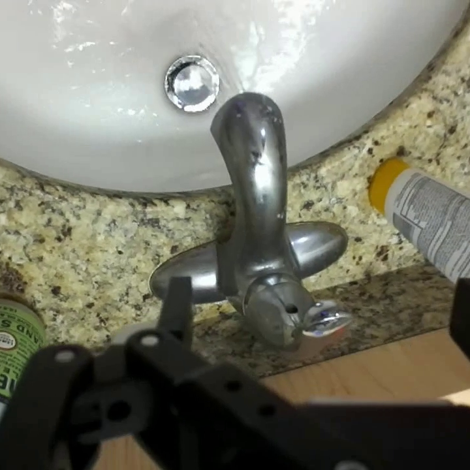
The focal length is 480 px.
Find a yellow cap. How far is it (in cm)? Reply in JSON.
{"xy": [391, 168], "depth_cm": 35.8}
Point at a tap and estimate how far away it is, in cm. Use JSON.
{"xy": [246, 269], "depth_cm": 32.7}
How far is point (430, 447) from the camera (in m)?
0.086
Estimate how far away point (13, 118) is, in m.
0.309
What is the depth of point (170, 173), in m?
0.349
